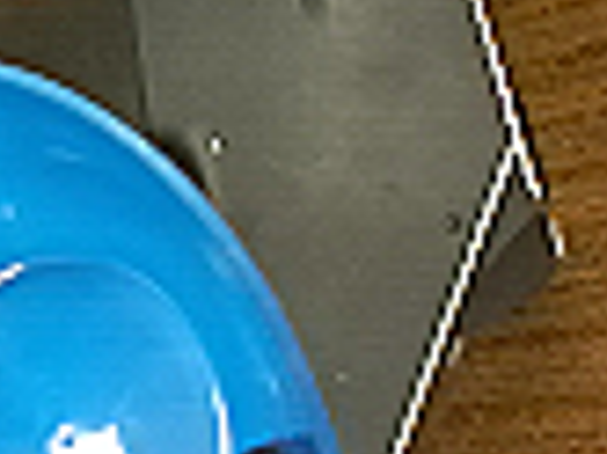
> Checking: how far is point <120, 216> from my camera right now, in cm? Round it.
Approximately 16cm
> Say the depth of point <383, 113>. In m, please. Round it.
Approximately 0.42m
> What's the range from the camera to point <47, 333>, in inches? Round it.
Approximately 7in
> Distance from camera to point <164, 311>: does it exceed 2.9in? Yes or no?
Yes
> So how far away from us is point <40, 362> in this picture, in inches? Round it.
Approximately 7in
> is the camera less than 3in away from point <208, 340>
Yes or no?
No
